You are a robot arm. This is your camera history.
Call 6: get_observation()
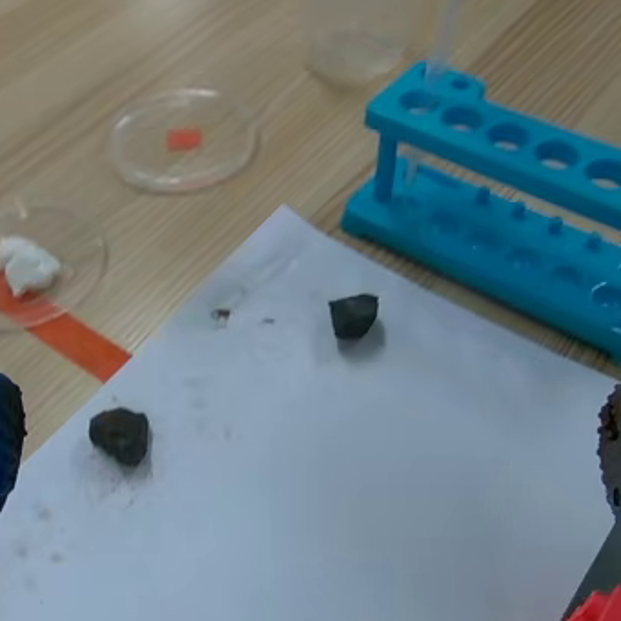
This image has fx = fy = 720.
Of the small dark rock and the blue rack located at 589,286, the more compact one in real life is the small dark rock.
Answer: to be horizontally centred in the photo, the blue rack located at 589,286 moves left.
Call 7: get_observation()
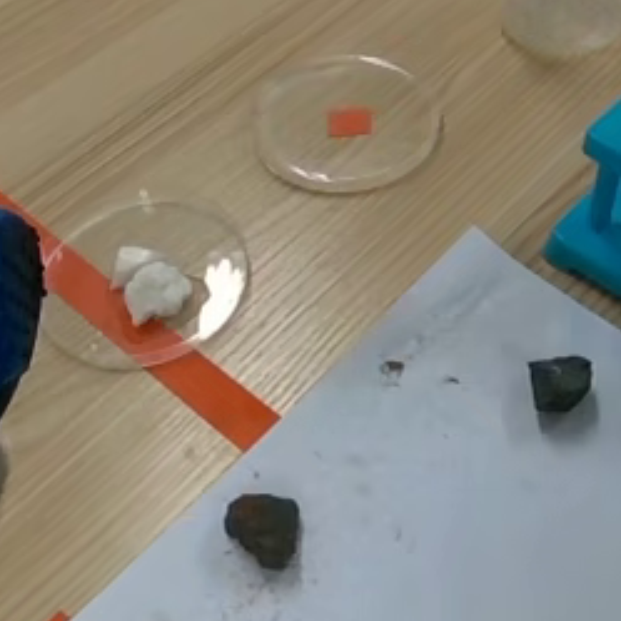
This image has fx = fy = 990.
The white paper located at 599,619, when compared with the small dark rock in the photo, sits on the right.
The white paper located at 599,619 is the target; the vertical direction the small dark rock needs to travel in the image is down.
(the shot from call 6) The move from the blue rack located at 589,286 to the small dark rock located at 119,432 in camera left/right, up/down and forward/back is 211 millimetres left, 66 millimetres down and 30 millimetres back.
